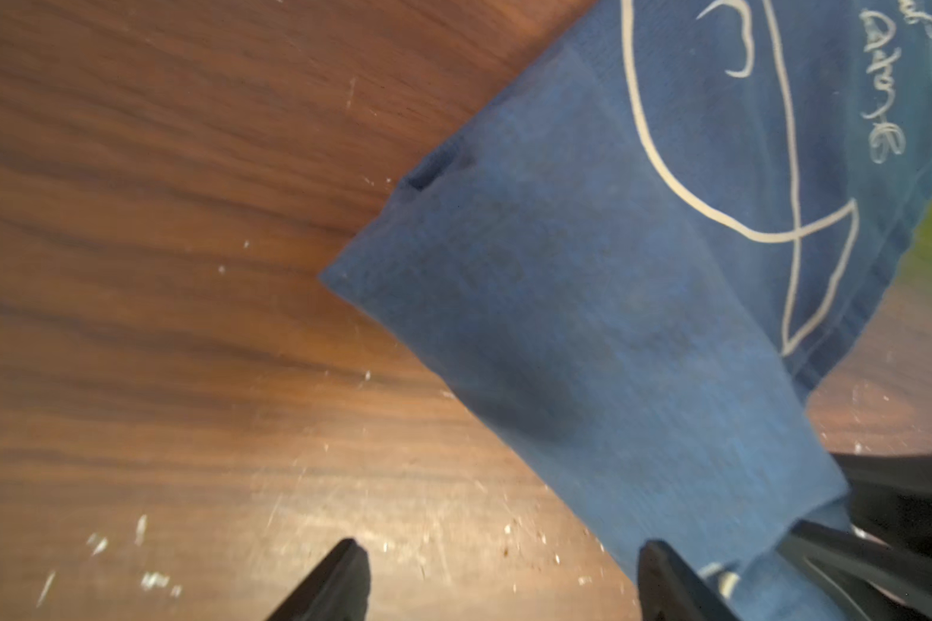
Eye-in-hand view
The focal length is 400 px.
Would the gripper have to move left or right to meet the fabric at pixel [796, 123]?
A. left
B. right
B
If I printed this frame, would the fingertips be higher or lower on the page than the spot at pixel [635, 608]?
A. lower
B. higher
B
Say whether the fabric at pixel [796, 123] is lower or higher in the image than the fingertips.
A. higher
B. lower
A
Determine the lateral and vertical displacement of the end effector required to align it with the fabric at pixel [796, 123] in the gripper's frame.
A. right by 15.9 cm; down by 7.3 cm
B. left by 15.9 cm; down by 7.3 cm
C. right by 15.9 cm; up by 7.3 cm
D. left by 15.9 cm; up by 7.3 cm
C
